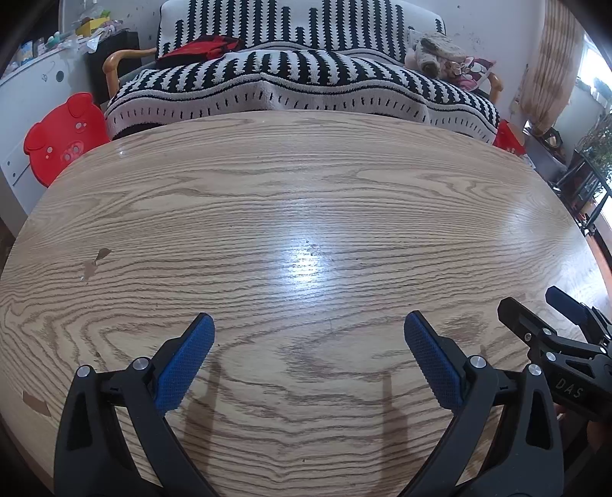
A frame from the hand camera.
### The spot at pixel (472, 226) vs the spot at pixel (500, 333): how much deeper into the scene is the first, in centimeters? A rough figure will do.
8 cm

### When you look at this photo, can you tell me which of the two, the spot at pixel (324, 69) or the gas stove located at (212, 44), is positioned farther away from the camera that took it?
gas stove not found

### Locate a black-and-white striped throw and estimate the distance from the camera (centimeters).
(306, 80), 60 cm

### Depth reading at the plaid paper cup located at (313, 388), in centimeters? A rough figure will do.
not in the image

